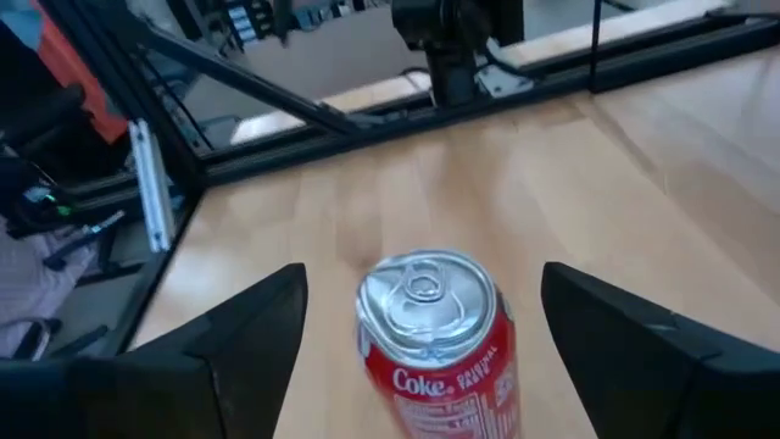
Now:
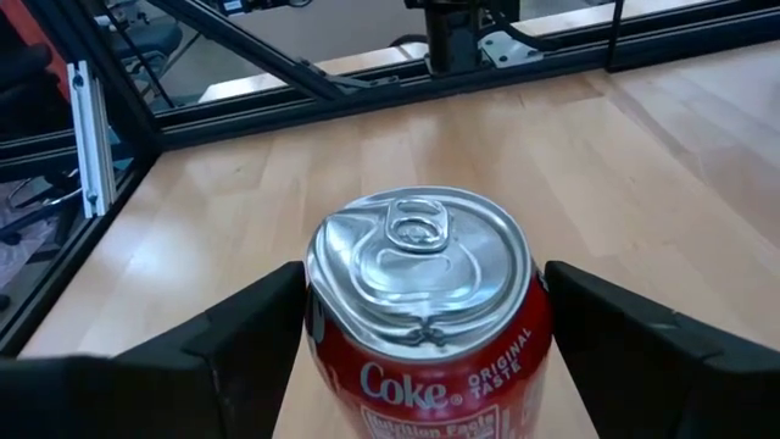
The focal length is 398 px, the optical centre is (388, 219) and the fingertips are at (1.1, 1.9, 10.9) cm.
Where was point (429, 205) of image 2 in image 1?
[433, 265]
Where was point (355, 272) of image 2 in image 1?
[388, 314]
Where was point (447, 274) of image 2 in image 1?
[443, 314]
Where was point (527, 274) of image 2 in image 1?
[493, 310]
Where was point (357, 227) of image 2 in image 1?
[388, 281]
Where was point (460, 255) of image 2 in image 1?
[451, 301]
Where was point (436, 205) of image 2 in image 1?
[437, 265]
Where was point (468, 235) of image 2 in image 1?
[457, 285]
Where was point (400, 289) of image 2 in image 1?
[415, 326]
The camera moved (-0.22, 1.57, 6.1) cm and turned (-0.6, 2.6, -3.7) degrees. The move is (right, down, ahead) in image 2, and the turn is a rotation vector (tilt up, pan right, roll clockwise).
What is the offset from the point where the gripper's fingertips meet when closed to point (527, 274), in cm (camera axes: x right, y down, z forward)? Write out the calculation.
Match in image 1: (493, 310)
Lens distortion: small
Corrected for the turn = (493, 310) rotated by (0.6, -2.6, 3.7) degrees = (468, 311)
Disparity in x = 468 - 527 = -59 px
Pixels from centre = 468 - 388 = 80 px
Depth = (focal length × move right - pixels from centre × move ahead) / disparity = (398 × (-0.22) - 80 × 6.1) / (-59) = (-87.56 - 488) / (-59) = -575.56 / (-59) = 9.8 cm
Right of the camera = (x - centre x) × depth / focal length = (527 - 388) × 9.8 / 398 = 3.4 cm
Down from the camera = (y - centre y) × depth / focal length = (274 - 219) × 9.8 / 398 = 1.4 cm
From the fingertips = (right, down, depth) - fingertips = (3.4, 1.4, 9.8) - (1.1, 1.9, 10.9) = (2.3, -0.5, -1.1) cm
Between the fingers? maybe
